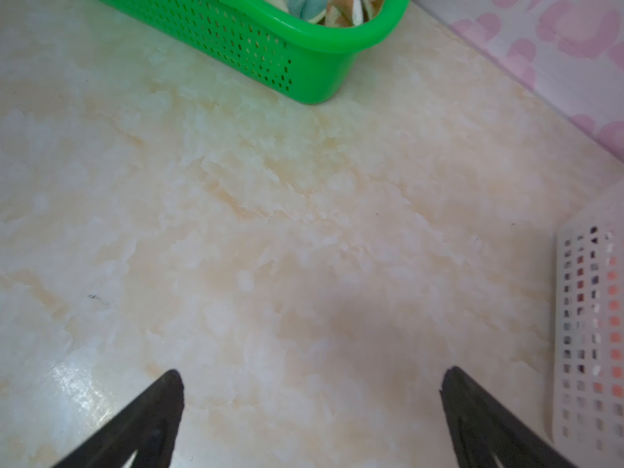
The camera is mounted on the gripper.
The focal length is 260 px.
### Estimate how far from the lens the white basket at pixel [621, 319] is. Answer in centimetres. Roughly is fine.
17 cm

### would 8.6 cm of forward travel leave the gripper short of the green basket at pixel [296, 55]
Yes

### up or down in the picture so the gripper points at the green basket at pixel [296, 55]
Up

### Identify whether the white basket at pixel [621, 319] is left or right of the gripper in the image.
Right

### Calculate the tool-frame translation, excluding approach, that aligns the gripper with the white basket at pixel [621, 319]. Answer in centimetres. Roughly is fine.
21 cm to the right, 4 cm down

